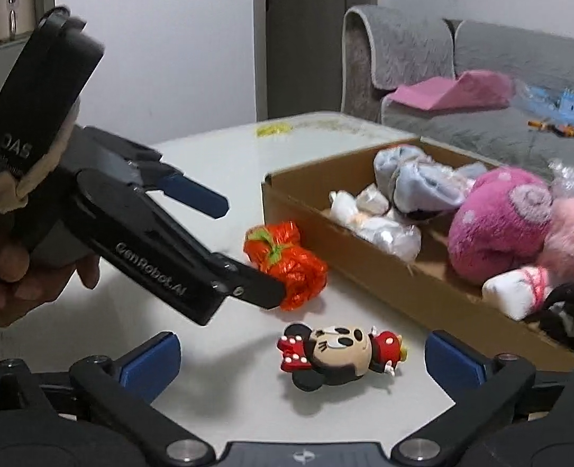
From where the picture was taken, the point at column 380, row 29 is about 128.1 cm away.
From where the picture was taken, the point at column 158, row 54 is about 136.7 cm away.
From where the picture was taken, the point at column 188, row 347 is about 22.5 cm away.
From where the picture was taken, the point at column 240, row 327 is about 24.0 cm away.
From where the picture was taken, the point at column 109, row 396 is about 7.2 cm away.
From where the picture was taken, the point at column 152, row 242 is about 16.2 cm away.
